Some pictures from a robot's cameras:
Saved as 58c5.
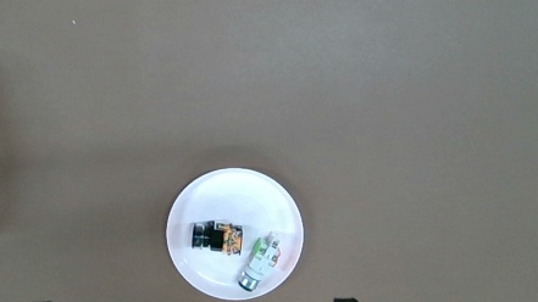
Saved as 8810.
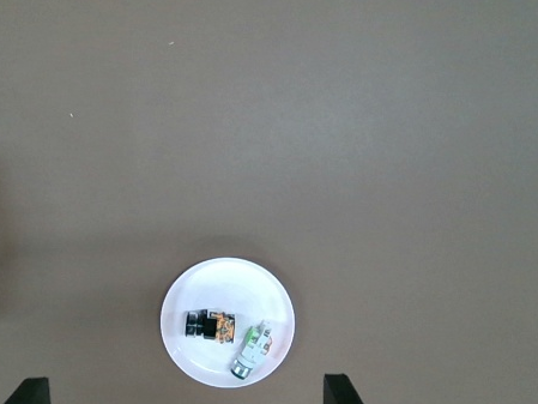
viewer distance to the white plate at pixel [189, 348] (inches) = 25.8
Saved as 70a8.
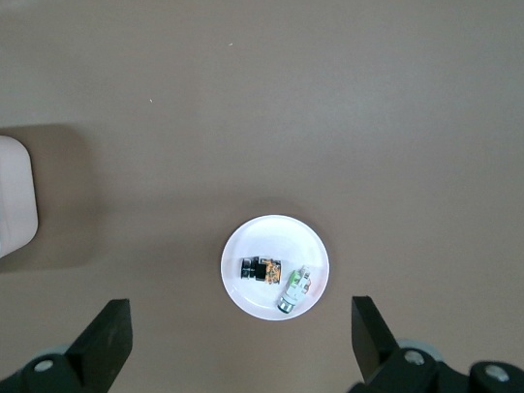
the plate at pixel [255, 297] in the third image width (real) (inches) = 7.3
